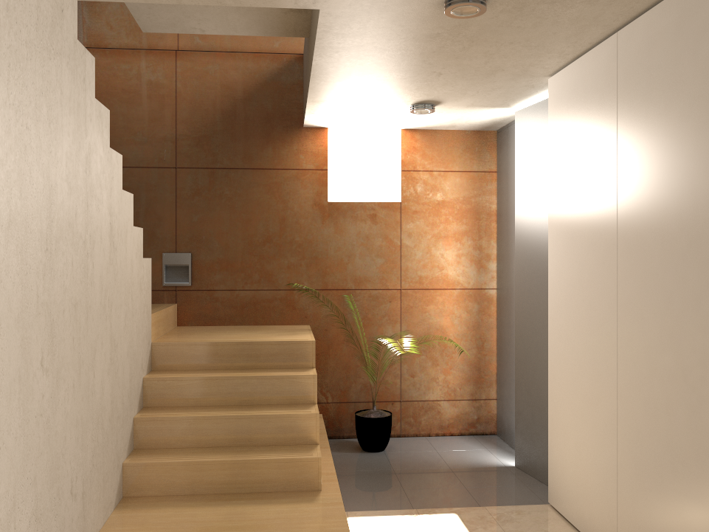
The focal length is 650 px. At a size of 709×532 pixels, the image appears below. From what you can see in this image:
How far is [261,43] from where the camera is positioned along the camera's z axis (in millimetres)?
5323

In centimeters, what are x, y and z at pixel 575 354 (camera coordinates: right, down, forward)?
(117, 47, 347)

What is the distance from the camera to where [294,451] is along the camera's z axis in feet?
12.0

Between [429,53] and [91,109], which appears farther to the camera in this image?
[429,53]

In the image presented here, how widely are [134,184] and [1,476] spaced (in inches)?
137

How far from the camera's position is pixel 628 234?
294cm

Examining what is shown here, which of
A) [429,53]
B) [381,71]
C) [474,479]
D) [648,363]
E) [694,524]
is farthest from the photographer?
[474,479]

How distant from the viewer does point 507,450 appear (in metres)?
5.02

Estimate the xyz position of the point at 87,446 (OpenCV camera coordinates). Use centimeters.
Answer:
(-116, 78, 283)

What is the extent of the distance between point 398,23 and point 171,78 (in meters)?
2.77

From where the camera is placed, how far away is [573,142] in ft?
11.4

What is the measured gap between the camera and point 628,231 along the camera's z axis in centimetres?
294

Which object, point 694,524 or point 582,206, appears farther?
point 582,206

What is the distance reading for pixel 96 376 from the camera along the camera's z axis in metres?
2.96

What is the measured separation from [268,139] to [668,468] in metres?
3.72

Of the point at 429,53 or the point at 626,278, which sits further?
the point at 429,53

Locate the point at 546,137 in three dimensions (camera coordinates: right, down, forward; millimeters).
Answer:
(1239, -830, 4233)

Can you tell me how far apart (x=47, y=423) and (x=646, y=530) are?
245 centimetres

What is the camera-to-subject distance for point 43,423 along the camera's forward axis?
2309 millimetres

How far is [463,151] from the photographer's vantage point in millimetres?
5406

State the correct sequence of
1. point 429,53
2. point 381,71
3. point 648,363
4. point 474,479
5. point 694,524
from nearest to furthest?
point 694,524
point 648,363
point 429,53
point 381,71
point 474,479

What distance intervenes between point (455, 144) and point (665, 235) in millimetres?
2911

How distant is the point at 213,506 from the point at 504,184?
3296 millimetres
